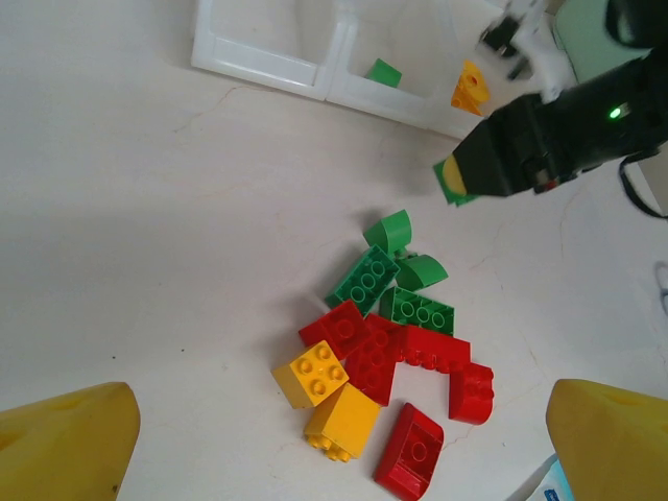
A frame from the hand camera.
### How far does the green lego at (383, 73) sit from the yellow wedge at (470, 89), in centimetres? Digits only.
12.6

### Need depth of the surface at (110, 29) from the camera. Answer in centimetres. Digits only.
33.3

### What's the distance from my viewpoint to the yellow wedge at (470, 89), in centimetres? Digits only.
48.3

### Depth to the green brick at (449, 194), please. Answer in centimetres. Digits only.
33.9

### The surface at (648, 277) or the surface at (372, 159), farther from camera?
surface at (648, 277)

### Could you tell me how far apart the surface at (291, 231) and the green brick at (449, 194) really are, in centimetres? Digits only.
13.4

### How far does the camera sit from the green lego at (383, 73), in centimetres? Digits only.
42.2

### Is the surface at (110, 326) nearer the camera than the surface at (291, 231), or is it the reverse?
surface at (110, 326)

